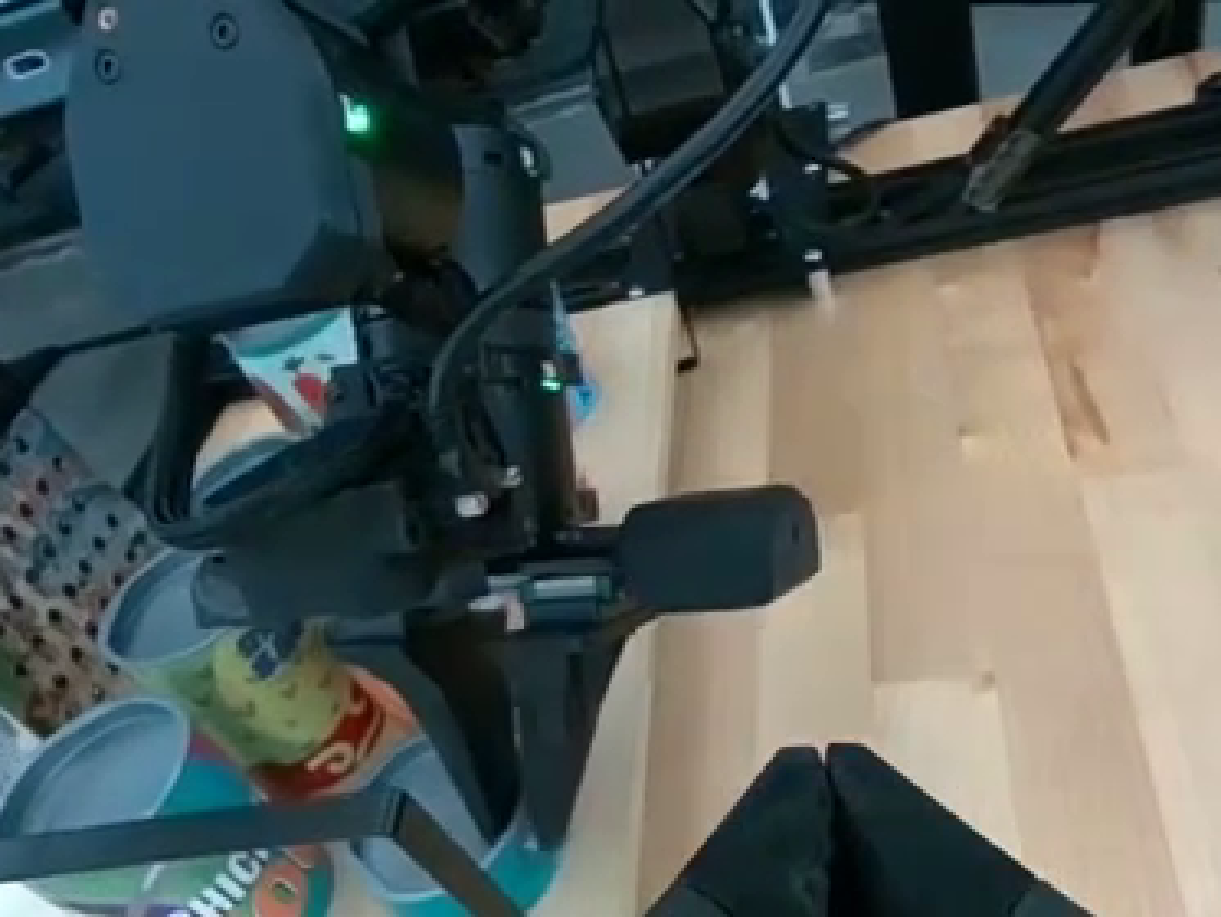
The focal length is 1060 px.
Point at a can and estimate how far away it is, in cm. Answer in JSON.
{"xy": [260, 682], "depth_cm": 36.0}
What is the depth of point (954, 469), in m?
0.491
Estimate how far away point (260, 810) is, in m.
0.214
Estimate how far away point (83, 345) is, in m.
2.754
